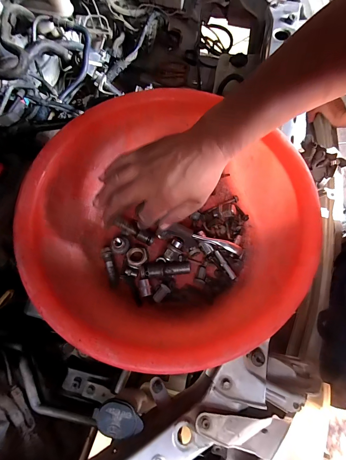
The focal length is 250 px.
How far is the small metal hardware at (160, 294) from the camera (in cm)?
37.6
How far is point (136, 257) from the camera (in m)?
0.392
